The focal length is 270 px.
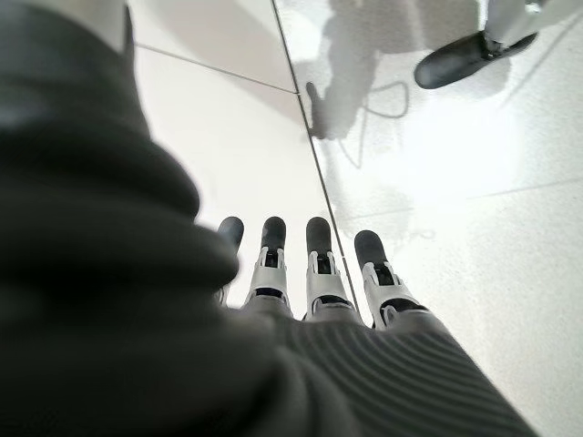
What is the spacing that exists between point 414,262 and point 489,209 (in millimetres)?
177

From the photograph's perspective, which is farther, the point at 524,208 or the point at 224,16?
the point at 524,208

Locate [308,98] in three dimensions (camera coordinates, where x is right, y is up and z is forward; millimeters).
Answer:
(86, 280, 620)

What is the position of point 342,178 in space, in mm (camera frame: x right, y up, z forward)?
(166, 97, 630)

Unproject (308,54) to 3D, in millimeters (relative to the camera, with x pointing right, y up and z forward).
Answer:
(83, 368, 597)

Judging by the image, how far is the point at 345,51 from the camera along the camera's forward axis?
56.8 centimetres

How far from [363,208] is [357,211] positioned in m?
0.01

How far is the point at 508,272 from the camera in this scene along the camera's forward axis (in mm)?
547

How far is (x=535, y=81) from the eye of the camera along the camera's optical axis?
463mm

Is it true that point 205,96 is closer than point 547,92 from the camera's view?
Yes

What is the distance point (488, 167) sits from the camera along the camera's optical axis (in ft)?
1.71

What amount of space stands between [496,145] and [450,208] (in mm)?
140

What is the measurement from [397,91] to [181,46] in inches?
17.84

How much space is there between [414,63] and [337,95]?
0.15 metres

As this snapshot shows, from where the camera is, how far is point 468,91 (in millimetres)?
506

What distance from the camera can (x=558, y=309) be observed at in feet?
1.72

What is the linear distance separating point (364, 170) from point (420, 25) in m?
0.28

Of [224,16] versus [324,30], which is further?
[324,30]

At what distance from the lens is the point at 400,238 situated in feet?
2.00

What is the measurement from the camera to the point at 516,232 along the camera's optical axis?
1.730ft

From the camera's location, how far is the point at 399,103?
1.815 feet
